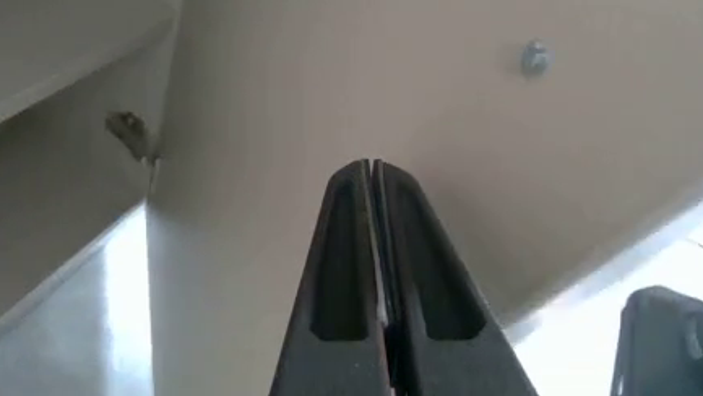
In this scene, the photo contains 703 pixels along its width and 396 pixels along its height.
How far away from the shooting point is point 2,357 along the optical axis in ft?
1.95

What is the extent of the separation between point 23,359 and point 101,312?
0.10 meters

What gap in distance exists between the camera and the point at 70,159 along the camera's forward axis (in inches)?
24.87

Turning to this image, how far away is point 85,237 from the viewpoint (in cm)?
59.4

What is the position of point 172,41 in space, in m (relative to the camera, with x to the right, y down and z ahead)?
(-0.161, -0.141, 0.471)

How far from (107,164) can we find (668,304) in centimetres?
58.7

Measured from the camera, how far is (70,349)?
0.63 m

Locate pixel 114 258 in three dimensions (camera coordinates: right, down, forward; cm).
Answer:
(-33.0, 8.4, 72.1)

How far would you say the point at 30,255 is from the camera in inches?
21.89

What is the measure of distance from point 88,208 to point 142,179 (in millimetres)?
76

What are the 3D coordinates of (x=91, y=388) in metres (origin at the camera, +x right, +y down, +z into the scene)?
(-0.312, 0.229, 0.618)

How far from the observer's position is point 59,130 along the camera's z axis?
619mm

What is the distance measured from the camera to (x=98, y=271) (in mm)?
700

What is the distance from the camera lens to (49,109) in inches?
23.79

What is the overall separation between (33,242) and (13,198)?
0.06 m

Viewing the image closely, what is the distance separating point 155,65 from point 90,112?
13.2 centimetres

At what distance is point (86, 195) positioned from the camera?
0.62 metres

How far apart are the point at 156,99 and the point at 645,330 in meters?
0.48
